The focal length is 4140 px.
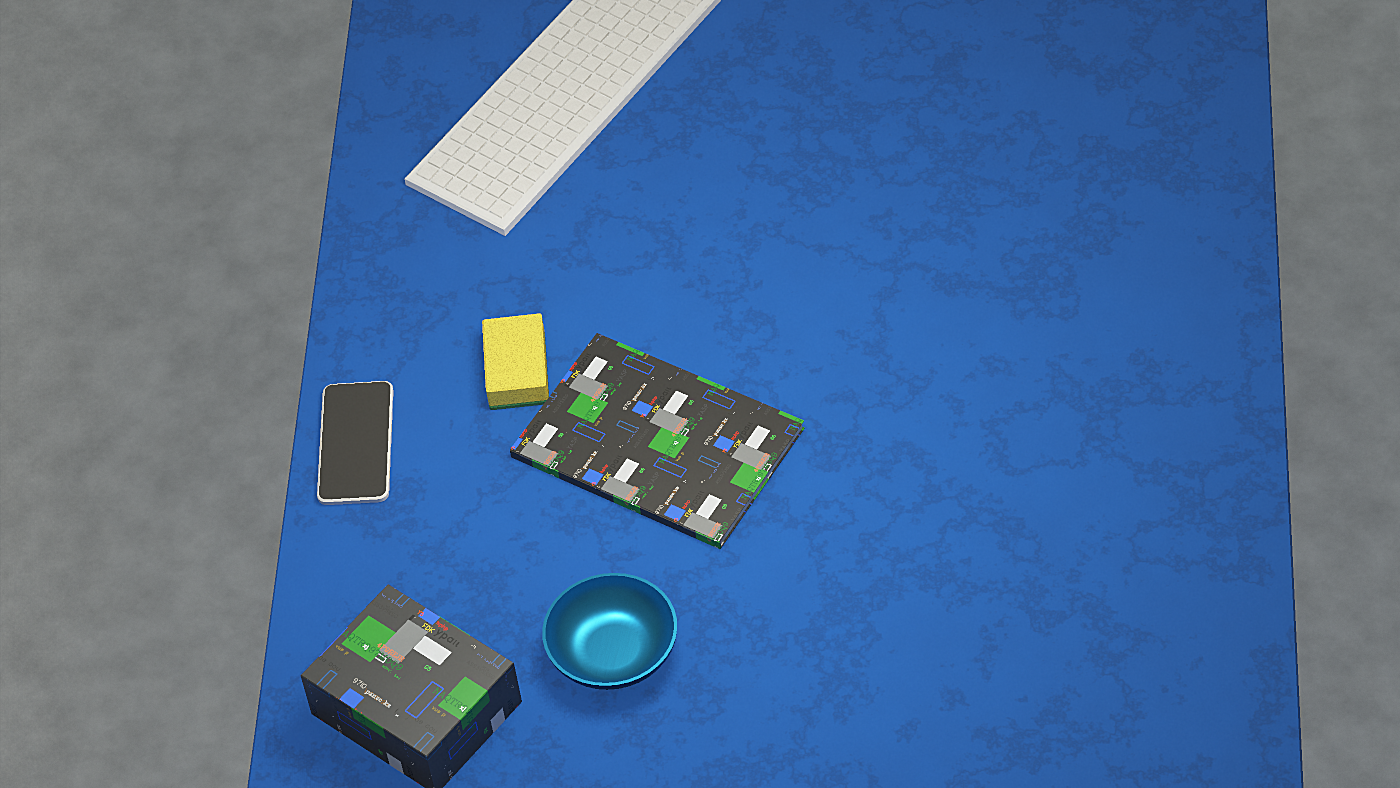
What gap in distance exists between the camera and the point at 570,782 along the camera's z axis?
12.559ft

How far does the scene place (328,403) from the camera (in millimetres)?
4110

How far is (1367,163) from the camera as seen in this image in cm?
538.8

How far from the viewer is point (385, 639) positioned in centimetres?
386.0

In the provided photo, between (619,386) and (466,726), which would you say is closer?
(466,726)

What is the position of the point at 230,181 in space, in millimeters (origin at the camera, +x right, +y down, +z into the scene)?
(-627, -284, 5529)

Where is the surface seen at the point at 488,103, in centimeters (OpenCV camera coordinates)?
(-22.1, -30.3, 432.2)

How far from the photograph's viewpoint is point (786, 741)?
3836 millimetres

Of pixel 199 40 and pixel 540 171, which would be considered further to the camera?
pixel 199 40

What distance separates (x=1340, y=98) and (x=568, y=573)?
6.112 feet

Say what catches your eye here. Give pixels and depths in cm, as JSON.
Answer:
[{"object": "keyboard", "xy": [552, 105], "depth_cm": 431.3}, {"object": "sponge", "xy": [515, 361], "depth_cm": 409.2}]

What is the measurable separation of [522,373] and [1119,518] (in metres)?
0.60

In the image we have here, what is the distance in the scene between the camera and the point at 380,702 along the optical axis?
381.7cm

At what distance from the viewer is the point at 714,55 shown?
4.36 metres

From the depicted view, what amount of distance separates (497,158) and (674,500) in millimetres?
480

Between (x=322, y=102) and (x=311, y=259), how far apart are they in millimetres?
274

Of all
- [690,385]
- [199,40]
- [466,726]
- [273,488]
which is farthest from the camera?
[199,40]

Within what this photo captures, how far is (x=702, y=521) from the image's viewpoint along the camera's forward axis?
3980 millimetres
